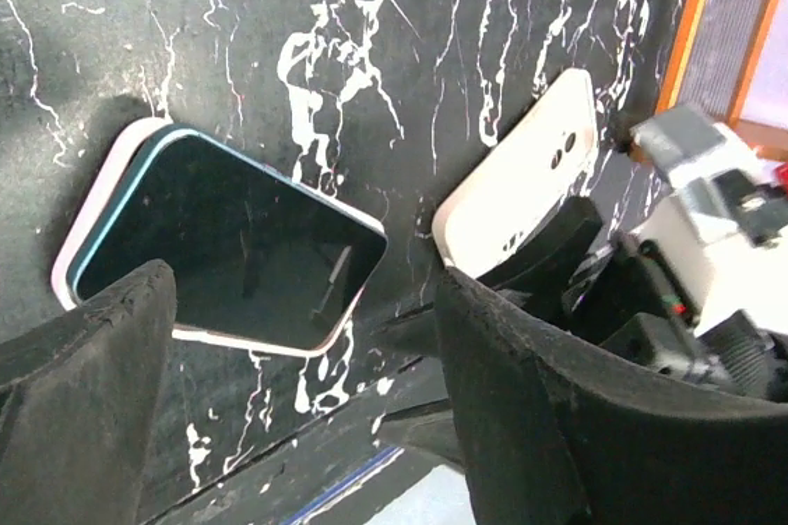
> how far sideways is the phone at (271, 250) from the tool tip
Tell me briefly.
About 0.014 meters left.
